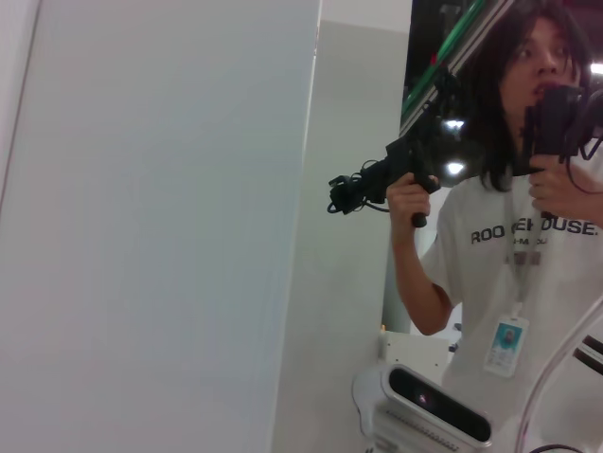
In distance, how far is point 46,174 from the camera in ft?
2.450

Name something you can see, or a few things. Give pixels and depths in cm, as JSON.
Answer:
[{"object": "person", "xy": [527, 236], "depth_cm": 92.2}]

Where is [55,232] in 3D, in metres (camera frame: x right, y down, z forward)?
(-0.313, 0.008, 0.737)

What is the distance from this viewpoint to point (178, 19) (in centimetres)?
79.1

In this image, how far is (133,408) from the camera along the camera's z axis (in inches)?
28.28

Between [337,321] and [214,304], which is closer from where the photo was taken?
[214,304]

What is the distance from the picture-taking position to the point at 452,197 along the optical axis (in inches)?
43.32

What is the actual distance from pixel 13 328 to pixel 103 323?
10.8cm

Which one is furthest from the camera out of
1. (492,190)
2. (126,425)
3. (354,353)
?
(354,353)

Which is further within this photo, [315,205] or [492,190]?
[315,205]

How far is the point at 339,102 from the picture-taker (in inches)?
75.52

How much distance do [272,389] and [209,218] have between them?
0.235 m

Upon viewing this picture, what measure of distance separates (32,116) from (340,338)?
4.071ft

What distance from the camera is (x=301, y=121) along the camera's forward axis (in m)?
0.790

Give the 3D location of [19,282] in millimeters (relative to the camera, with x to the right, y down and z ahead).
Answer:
(-353, 71, 724)

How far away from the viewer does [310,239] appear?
1.836 m

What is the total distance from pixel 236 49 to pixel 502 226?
0.521 metres

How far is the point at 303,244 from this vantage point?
183.1 centimetres
